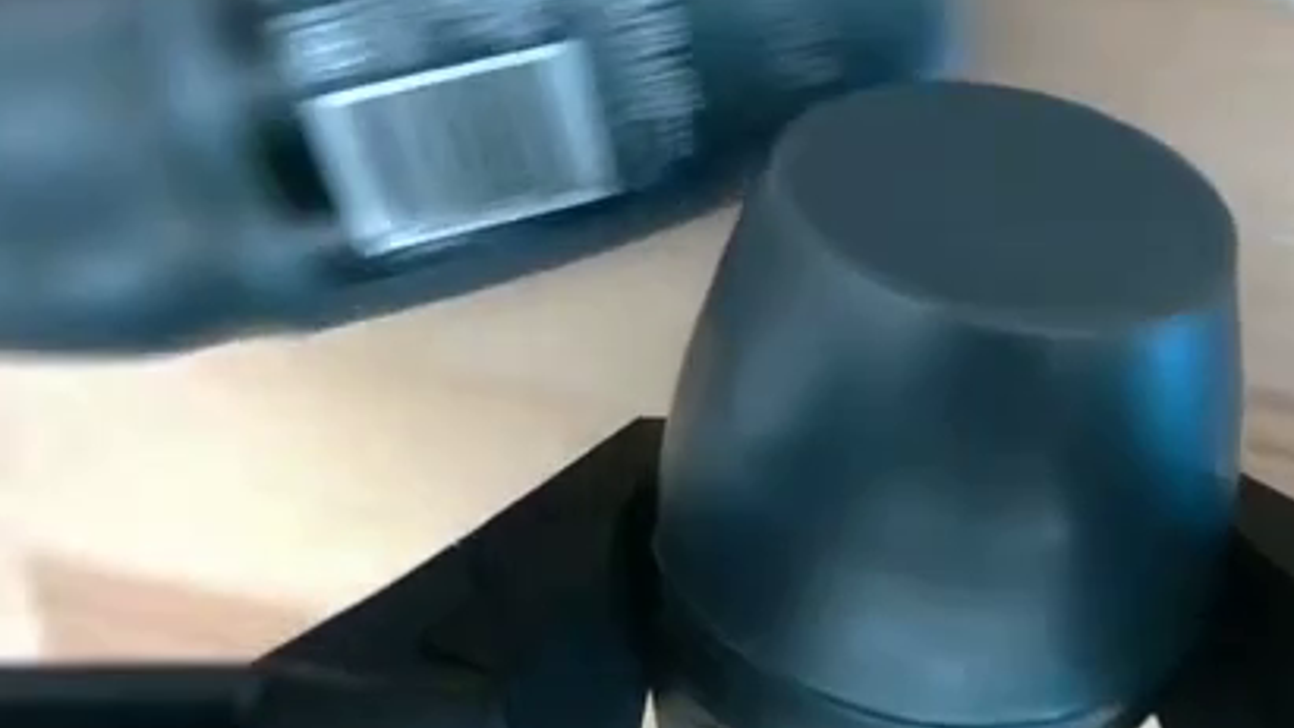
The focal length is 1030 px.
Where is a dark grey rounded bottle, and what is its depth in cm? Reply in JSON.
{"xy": [952, 427], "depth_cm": 6.7}
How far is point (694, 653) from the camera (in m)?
0.08
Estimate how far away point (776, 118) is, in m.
0.10
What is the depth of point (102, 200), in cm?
8.7
